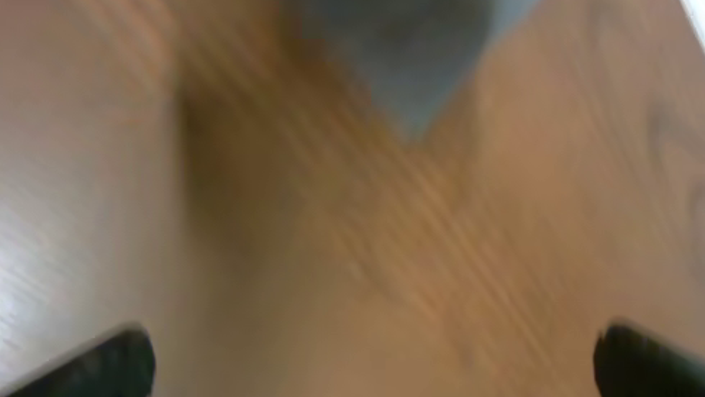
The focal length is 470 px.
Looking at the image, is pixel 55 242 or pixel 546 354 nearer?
pixel 55 242

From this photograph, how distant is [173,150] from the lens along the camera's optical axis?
0.217 meters

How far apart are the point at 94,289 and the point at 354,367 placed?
0.466 ft

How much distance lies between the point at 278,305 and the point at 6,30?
0.168 m

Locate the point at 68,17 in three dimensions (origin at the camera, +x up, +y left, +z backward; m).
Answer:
(0.074, 0.117, -0.194)

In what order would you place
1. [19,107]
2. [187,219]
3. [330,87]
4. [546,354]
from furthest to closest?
[546,354]
[330,87]
[187,219]
[19,107]

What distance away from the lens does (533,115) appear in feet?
1.012

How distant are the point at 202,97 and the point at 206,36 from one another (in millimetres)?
28

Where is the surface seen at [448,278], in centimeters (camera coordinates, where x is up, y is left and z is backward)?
(-5.0, -6.0, -29.4)

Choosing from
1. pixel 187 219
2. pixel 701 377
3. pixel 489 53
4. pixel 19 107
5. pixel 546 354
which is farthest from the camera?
pixel 546 354

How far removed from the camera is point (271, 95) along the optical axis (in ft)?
0.765

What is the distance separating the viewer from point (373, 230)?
0.267m

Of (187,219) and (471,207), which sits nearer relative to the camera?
(187,219)

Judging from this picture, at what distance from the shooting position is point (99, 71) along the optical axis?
0.201 meters

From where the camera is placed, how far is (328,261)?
25.7 cm

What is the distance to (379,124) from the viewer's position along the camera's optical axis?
0.260 m

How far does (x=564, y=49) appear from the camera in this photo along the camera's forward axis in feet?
1.028

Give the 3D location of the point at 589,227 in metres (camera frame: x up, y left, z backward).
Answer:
(-0.022, -0.180, -0.346)

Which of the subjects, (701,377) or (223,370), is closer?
(701,377)

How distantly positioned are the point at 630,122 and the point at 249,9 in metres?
0.299

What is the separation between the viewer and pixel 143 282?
0.219 meters

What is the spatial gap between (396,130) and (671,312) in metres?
0.332

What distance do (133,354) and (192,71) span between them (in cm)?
15.7
